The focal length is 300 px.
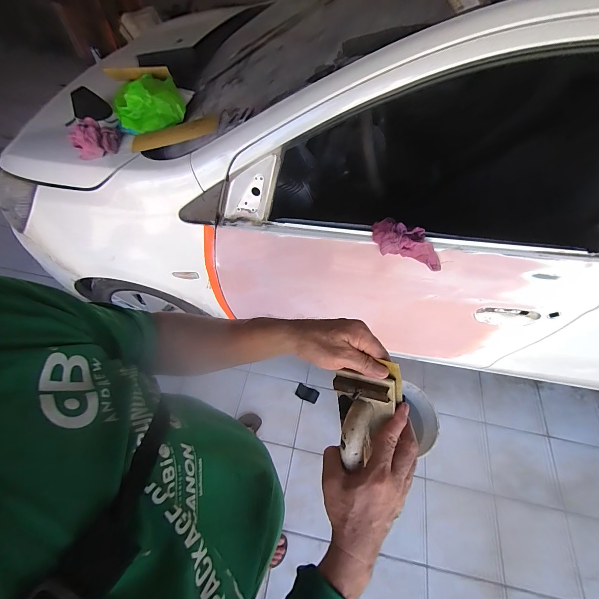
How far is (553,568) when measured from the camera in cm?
121.0

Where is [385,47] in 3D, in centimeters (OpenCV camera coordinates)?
(16.4, -47.9, 57.3)

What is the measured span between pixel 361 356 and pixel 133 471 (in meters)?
0.256

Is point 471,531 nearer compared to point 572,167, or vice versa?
point 572,167

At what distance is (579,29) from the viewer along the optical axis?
1.656ft

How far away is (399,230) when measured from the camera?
2.476ft

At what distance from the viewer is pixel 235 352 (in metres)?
0.419

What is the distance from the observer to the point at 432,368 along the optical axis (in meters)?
1.599

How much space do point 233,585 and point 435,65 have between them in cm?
79.5

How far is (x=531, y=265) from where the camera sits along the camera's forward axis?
769mm

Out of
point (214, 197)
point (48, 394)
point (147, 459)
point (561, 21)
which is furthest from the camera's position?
point (214, 197)

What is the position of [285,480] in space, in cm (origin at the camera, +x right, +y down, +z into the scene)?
(-5.9, 78.6, 130.6)

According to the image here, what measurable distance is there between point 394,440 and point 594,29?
739mm

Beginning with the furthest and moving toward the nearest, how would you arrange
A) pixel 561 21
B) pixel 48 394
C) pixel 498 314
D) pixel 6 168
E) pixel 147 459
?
pixel 6 168 > pixel 498 314 > pixel 561 21 > pixel 147 459 > pixel 48 394

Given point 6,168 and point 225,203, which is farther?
point 6,168

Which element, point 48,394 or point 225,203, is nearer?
point 48,394

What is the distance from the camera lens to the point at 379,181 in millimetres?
1020

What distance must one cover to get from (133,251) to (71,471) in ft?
3.286

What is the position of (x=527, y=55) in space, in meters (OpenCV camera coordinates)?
(0.408, -0.436, 0.538)

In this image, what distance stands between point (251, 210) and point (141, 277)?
526 mm

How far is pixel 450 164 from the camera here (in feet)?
4.659

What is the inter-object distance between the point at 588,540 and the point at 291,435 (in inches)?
51.86

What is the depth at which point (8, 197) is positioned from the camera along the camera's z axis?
105.2 centimetres
